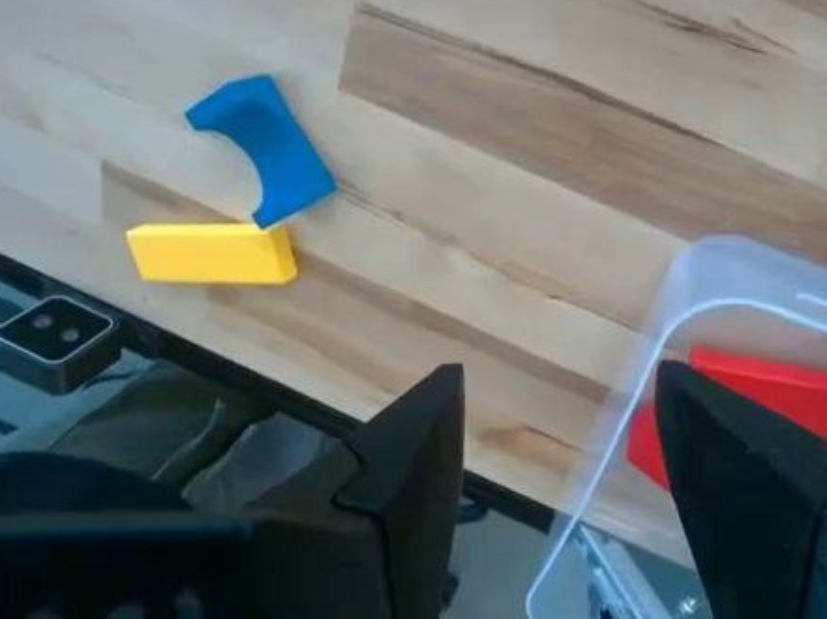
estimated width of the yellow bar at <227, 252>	0.03 m
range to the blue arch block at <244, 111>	0.27 m
